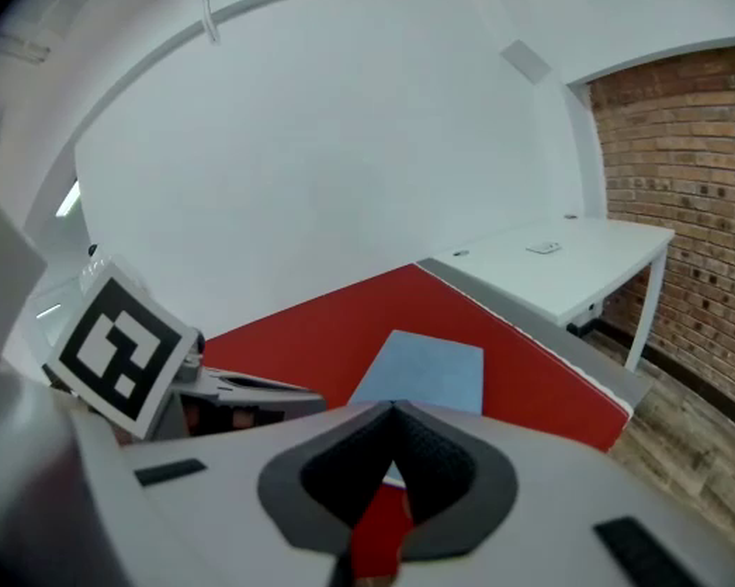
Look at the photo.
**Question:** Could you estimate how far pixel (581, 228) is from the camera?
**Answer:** 23 inches

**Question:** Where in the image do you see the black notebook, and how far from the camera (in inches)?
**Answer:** No black notebook in view, so I can't say.

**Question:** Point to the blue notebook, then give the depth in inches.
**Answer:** (420, 368), 11 inches

